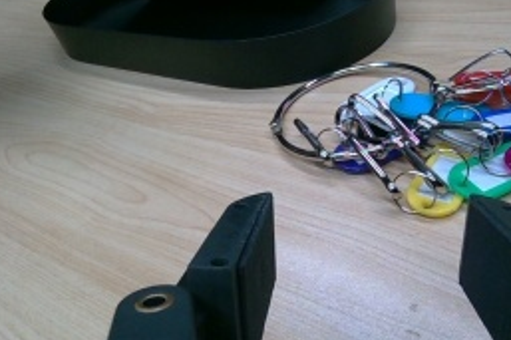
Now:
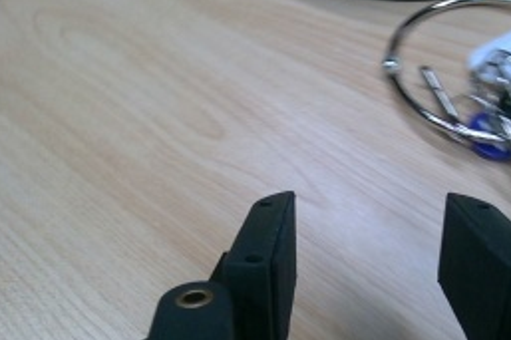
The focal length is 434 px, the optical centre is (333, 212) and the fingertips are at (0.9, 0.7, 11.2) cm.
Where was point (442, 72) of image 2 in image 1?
[318, 124]
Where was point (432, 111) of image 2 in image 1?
[306, 150]
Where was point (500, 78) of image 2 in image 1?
[352, 114]
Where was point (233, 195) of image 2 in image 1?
[151, 239]
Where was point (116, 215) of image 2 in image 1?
[54, 271]
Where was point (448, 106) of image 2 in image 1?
[315, 141]
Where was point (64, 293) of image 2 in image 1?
[6, 336]
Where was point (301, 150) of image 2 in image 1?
[206, 197]
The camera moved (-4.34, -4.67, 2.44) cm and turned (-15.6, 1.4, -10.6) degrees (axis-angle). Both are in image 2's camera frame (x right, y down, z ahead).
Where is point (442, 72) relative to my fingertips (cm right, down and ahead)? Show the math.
In image 1: (318, 124)
Lens distortion: small
With the camera's turn undone = (318, 124) rotated by (15.6, -1.4, 10.6) degrees = (335, -12)
Parallax in x = 335 - 442 = -107 px
Pixels from centre = 335 - 333 = 2 px
Depth = (focal length * move right - pixels from centre * move ahead) / parallax = (434 * (-4.34) - 2 * 2.44) / (-107) = (-1883.56 - 4.88) / (-107) = -1888.44 / (-107) = 17.6 cm
Right of the camera = (x - centre x) * depth / focal length = (442 - 333) * 17.6 / 434 = 4.4 cm
Down from the camera = (y - centre y) * depth / focal length = (72 - 212) * 17.6 / 434 = -5.7 cm
Offset = (right, down, depth) - fingertips = (4.4, -5.7, 17.6) - (0.9, 0.7, 11.2) = (3.5, -6.4, 6.4) cm
Between the fingers? no
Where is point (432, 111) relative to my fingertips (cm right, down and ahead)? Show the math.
In image 1: (306, 150)
Lens distortion: small
With the camera's turn undone = (306, 150) rotated by (15.6, -1.4, 10.6) degrees = (317, 16)
Parallax in x = 317 - 432 = -115 px
Pixels from centre = 317 - 333 = -16 px
Depth = (focal length * move right - pixels from centre * move ahead) / parallax = (434 * (-4.34) - (-16) * 2.44) / (-115) = (-1883.56 - (-39.04)) / (-115) = -1844.52 / (-115) = 16.0 cm
Right of the camera = (x - centre x) * depth / focal length = (432 - 333) * 16.0 / 434 = 3.6 cm
Down from the camera = (y - centre y) * depth / focal length = (111 - 212) * 16.0 / 434 = -3.7 cm
Offset = (right, down, depth) - fingertips = (3.6, -3.7, 16.0) - (0.9, 0.7, 11.2) = (2.7, -4.4, 4.8) cm
Between the fingers? no
